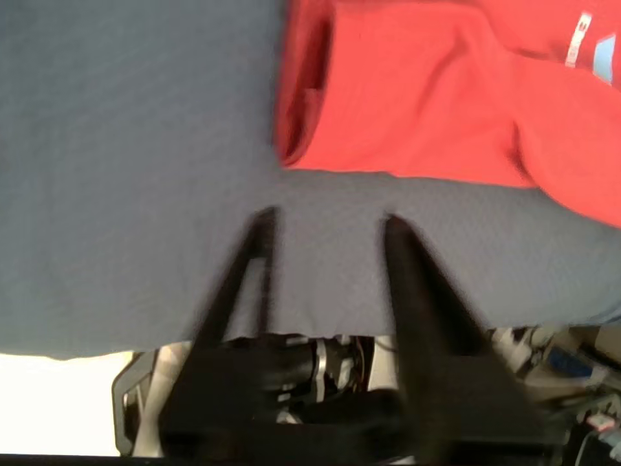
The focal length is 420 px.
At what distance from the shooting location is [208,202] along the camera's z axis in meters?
0.232

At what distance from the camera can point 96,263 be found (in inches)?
8.56

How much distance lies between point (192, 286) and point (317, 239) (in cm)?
8.6

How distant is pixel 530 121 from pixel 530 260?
0.143 metres

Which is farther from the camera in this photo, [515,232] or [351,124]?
[515,232]

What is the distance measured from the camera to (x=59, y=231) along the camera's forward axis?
20.4cm

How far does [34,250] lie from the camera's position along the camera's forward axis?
0.202m

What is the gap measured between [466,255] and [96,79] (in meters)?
0.296

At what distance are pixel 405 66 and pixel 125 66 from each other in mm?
139

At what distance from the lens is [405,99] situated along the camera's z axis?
23.0cm

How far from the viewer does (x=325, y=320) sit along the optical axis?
314 mm

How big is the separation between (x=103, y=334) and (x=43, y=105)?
12.7cm

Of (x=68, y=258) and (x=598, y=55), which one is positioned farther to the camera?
(x=598, y=55)

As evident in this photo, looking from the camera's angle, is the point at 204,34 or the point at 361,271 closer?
the point at 204,34

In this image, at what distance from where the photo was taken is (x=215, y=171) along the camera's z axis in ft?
0.745

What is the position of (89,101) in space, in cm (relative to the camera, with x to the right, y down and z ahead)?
(-10.1, -6.0, 18.8)

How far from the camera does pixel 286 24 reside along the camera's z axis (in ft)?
0.694

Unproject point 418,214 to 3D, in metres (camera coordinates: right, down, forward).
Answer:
(0.078, -0.013, 0.307)

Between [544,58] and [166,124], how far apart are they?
239mm

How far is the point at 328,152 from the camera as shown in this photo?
22.1 cm

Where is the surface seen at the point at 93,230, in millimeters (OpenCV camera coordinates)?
(-111, -2, 210)
